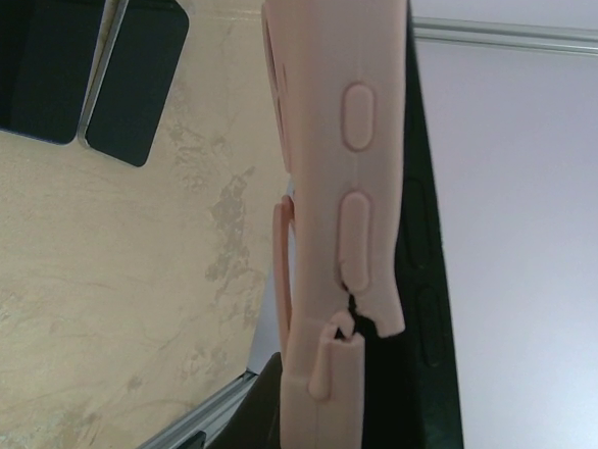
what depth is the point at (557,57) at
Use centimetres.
67.1 centimetres
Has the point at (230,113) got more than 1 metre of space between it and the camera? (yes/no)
no
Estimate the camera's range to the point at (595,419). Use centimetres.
64.0 centimetres
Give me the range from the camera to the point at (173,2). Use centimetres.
34.0 centimetres
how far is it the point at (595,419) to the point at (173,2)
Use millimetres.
841 millimetres
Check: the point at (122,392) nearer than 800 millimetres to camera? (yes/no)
yes
